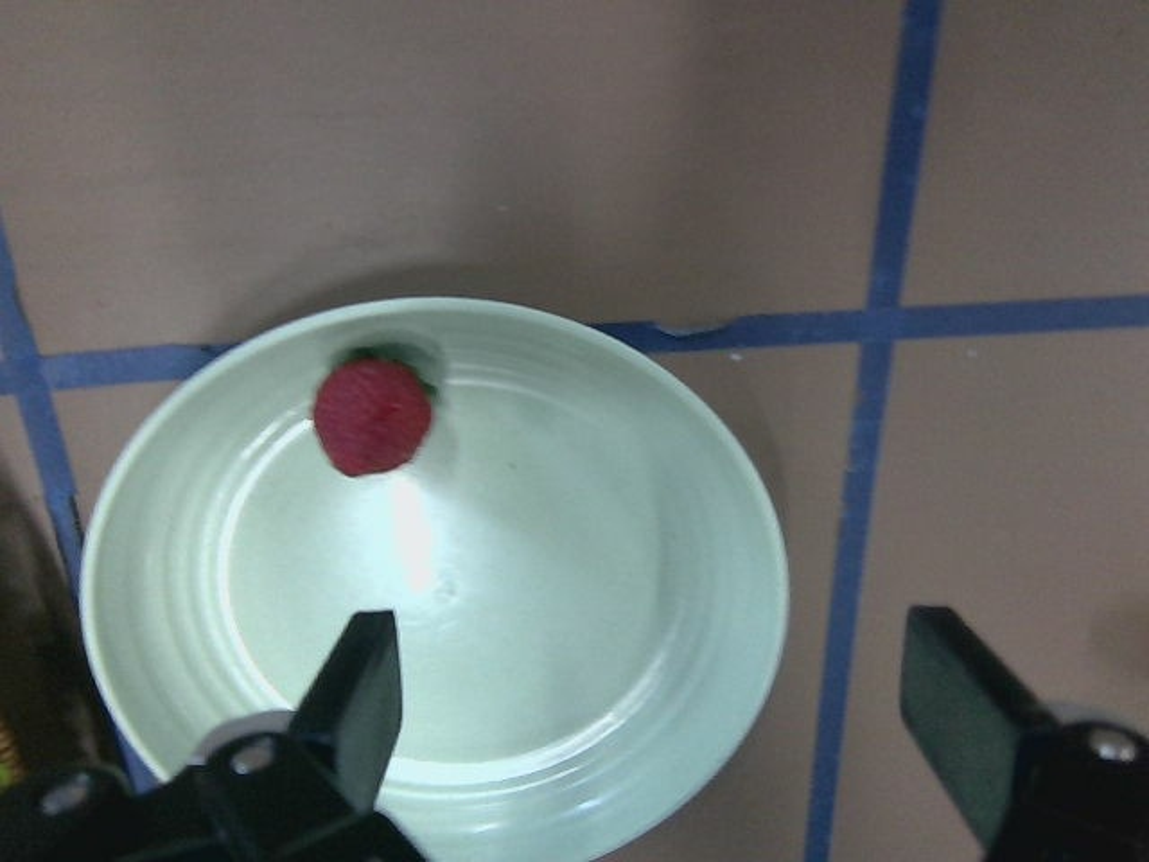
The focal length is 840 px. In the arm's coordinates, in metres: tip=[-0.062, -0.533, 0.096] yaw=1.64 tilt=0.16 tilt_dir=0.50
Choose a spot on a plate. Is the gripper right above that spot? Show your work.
Plate: at (571, 552)
Spot straight below the gripper: (614, 460)
Gap right in the image ≈ -0.013 m
Gap up in the image ≈ -0.030 m
Image right, in the arm's axes = (cos(yaw), sin(yaw)) = (cos(1.64), sin(1.64)) = (-0.069, 0.998)
Image up, in the arm's axes = (-sin(yaw), cos(yaw)) = (-0.998, -0.069)
Move = gap right × image right + gap up × image up = -0.013 × (-0.069, 0.998) + (-0.030) × (-0.998, -0.069) = (0.031, -0.011) m
New position = tip + move = (-0.062, -0.533) + (0.031, -0.011) = (-0.031, -0.544) m
Length of the move = √(0.031² + (-0.011)²) = 0.033 m
Lined up (within 0.02 m)? 0.033 ≥ 0.02, so no
